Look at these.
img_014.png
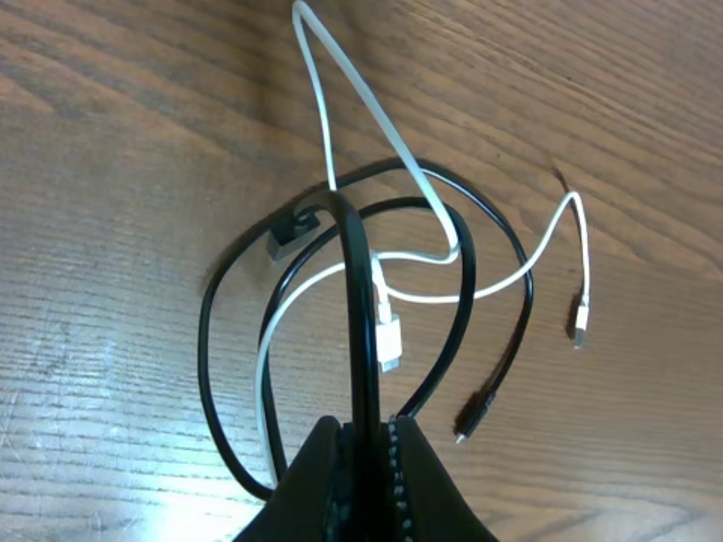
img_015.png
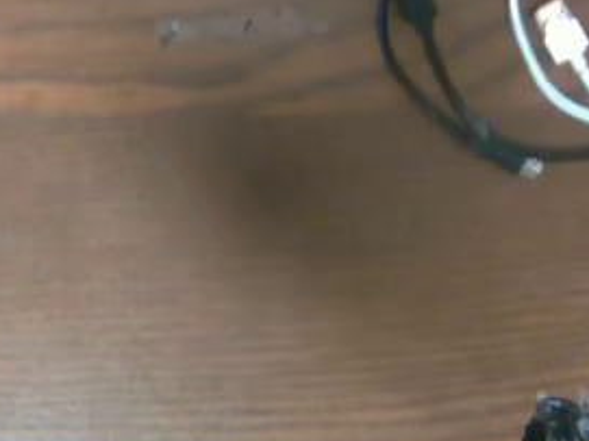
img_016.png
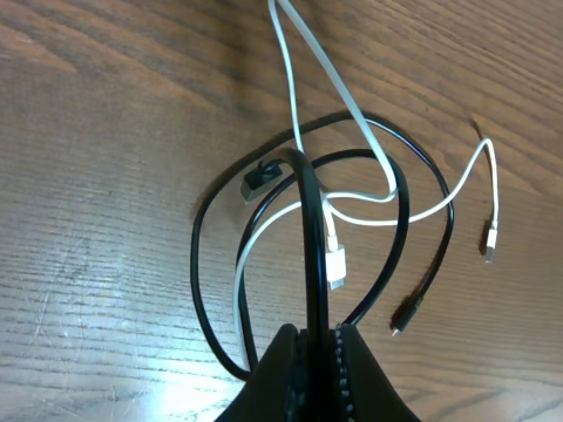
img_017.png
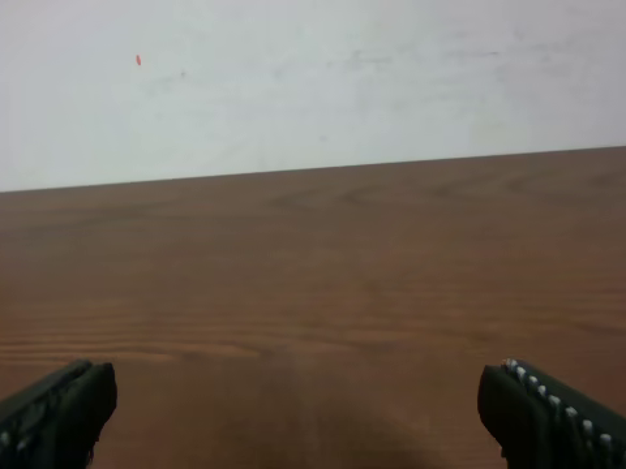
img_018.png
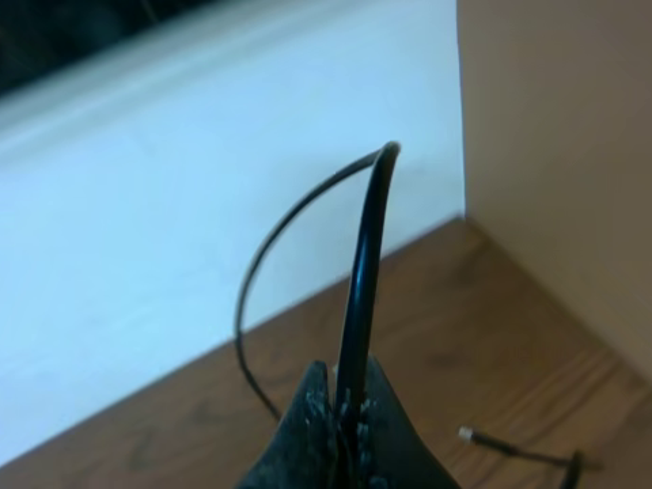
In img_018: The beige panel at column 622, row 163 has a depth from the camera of 364 mm.
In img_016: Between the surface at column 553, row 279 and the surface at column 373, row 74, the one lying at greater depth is the surface at column 553, row 279.
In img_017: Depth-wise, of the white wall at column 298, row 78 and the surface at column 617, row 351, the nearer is the surface at column 617, row 351.
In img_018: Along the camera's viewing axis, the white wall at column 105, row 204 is 425 mm out.
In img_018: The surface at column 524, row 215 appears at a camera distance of 533 mm.
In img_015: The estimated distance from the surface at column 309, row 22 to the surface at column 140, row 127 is 97 mm.
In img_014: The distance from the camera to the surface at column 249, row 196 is 238 mm.
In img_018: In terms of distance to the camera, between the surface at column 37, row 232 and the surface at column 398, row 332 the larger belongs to the surface at column 398, row 332.
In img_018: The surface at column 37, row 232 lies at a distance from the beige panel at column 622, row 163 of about 525 mm.
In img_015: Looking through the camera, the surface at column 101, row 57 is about 327 mm away.
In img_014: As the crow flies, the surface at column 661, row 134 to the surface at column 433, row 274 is 189 mm.
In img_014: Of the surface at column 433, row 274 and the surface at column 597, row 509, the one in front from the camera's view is the surface at column 433, row 274.
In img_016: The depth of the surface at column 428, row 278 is 289 mm.
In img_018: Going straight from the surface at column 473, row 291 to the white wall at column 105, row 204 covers 456 mm.
